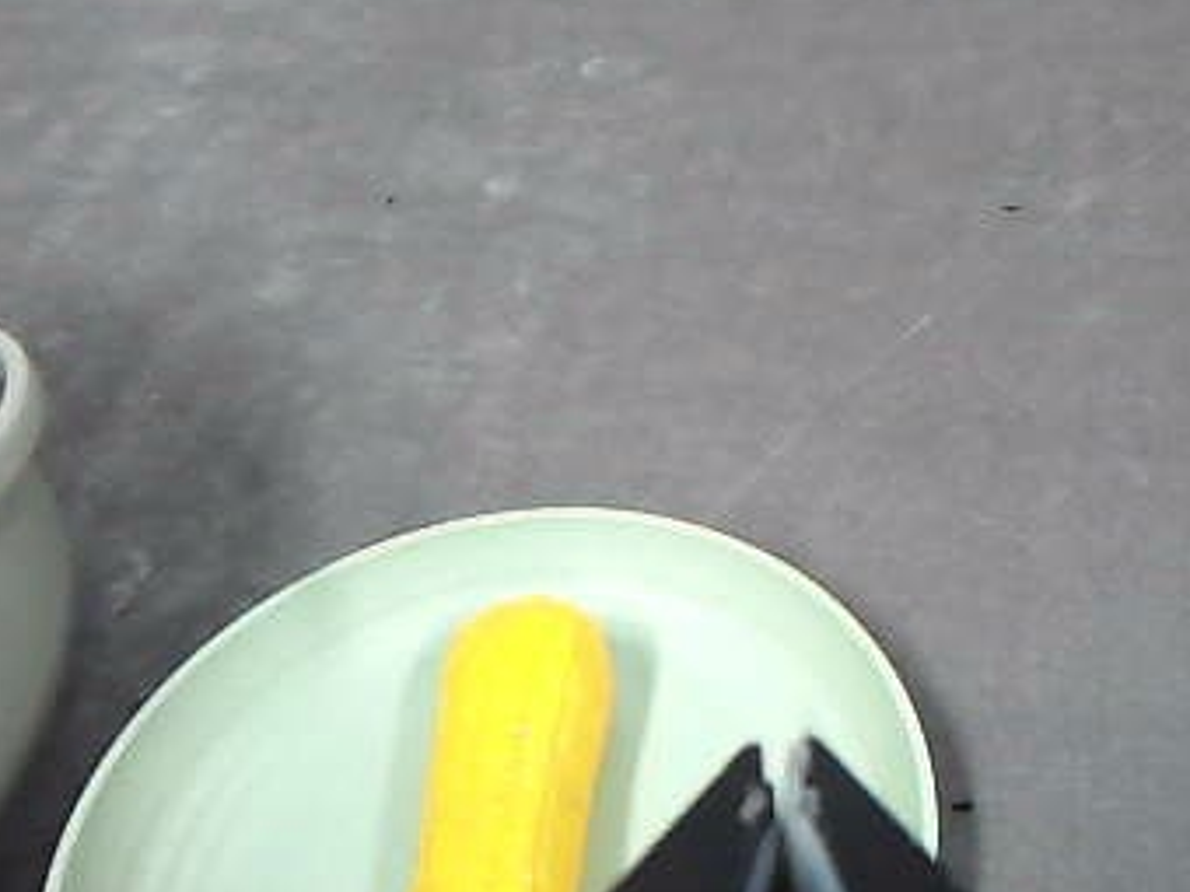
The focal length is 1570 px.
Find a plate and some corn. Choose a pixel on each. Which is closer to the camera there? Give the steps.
Plate: at (236, 837), depth: about 38.3 cm
Corn: at (505, 816), depth: about 34.0 cm
Depths: 34.0 < 38.3
Closer: corn
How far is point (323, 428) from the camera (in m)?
0.495
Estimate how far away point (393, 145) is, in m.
0.604
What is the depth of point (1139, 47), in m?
0.614
